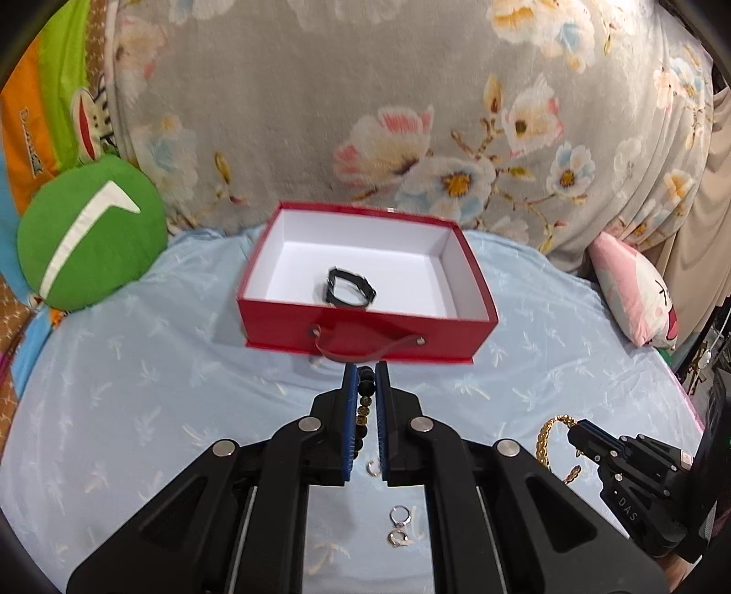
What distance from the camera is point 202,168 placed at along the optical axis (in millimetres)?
440

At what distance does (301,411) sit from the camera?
0.29 m

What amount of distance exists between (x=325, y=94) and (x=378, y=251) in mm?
313

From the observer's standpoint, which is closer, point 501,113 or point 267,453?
point 267,453

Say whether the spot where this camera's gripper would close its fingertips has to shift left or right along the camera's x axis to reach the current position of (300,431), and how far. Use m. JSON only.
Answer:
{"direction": "left", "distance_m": 0.017}

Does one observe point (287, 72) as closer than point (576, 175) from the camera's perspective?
Yes

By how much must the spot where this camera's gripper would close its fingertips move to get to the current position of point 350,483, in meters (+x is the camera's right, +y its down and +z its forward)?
(-0.015, 0.152, 0.107)

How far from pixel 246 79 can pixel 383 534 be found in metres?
0.64

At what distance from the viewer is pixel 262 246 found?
38.7 cm

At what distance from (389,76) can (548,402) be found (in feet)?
1.88

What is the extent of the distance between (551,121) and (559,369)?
50.7cm

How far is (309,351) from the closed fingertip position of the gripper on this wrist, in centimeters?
25.0

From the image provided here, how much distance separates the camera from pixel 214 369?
1.026 ft

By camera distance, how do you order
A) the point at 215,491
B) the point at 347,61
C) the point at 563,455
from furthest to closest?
the point at 347,61 → the point at 563,455 → the point at 215,491

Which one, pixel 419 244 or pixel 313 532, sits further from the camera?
pixel 419 244

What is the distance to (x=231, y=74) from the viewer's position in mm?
317

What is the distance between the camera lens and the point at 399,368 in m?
0.37

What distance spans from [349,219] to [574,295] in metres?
0.59

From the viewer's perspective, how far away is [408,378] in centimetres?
35.6

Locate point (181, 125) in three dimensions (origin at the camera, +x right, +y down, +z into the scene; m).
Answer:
(-0.337, -0.314, 0.363)

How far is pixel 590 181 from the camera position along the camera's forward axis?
516 mm

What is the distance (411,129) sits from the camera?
0.44m

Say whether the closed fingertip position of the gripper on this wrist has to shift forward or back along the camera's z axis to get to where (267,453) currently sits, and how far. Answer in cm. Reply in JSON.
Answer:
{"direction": "back", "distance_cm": 7.2}

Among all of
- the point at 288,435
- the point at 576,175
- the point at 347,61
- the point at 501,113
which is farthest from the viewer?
the point at 576,175

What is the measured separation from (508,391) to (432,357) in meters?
0.13

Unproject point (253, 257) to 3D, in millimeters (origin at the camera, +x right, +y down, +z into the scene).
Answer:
(-150, -53, 355)

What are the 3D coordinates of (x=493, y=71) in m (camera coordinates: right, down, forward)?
(0.232, -0.409, 0.350)
